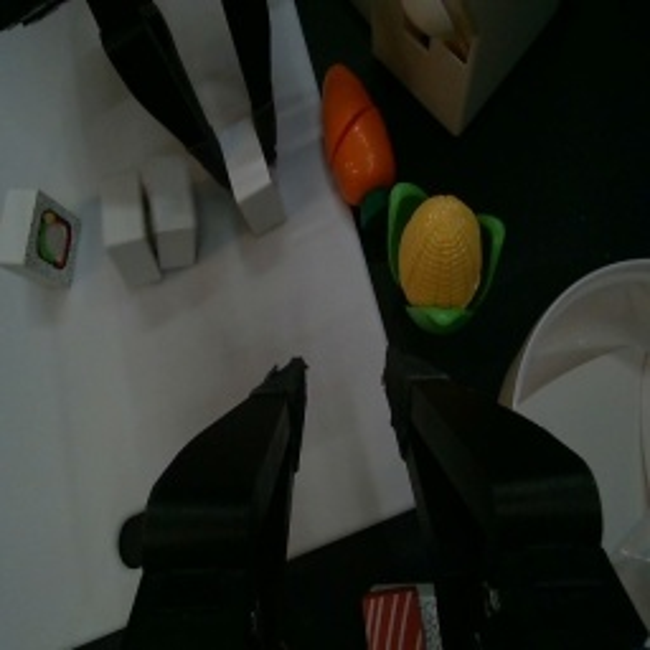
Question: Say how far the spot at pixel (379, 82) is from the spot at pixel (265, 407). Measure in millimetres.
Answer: 228 mm

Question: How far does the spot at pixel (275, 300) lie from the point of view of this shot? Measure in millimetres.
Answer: 253 mm

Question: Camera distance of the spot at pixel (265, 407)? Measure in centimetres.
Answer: 11 cm

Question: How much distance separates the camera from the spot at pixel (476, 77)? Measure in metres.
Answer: 0.22 m

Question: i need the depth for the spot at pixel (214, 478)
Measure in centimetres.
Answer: 8 cm

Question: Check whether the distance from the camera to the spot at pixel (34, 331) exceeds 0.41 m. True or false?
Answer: false

